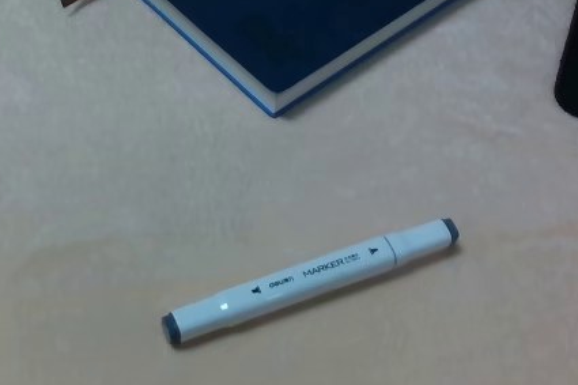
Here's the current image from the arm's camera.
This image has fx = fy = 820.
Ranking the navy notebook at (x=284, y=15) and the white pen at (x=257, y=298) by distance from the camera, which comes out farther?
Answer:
the navy notebook
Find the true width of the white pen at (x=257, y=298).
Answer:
approx. 1.6 cm
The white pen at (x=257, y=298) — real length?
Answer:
approx. 14.9 cm
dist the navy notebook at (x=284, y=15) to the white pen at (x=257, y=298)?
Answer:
approx. 18.0 cm
